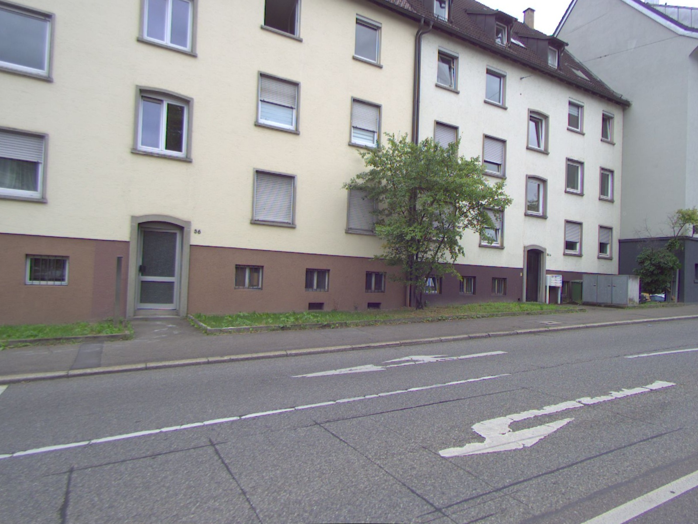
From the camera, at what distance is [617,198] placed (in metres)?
22.6

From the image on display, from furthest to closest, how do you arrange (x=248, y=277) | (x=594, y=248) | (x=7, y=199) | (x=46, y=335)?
(x=594, y=248), (x=248, y=277), (x=7, y=199), (x=46, y=335)

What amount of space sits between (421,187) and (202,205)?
682 centimetres

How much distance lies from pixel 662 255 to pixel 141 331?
2102 cm

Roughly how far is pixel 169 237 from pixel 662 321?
15041 mm

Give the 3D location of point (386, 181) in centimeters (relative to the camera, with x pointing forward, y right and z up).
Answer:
(1399, 123, 251)

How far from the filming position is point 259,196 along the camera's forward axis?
13392 mm

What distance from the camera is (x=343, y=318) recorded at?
11.3 m

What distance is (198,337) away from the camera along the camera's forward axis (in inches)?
351

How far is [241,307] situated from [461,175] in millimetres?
7431

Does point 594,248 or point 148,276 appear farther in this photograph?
point 594,248

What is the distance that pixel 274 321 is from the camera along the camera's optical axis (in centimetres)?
1052

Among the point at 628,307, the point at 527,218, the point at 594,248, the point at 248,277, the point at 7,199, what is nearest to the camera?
the point at 7,199

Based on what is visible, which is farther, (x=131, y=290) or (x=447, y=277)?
(x=447, y=277)

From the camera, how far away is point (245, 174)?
43.1 feet

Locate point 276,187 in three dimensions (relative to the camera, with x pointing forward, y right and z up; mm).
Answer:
(13669, -2276, 2254)

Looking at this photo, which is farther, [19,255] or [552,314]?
[552,314]

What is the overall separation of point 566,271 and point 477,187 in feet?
30.3

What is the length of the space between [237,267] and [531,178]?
46.0 ft

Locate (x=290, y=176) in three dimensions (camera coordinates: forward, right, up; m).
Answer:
(13.86, -1.86, 2.65)

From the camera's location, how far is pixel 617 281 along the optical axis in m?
18.0

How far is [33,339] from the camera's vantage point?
8.18m

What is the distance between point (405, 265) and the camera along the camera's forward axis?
43.9 feet
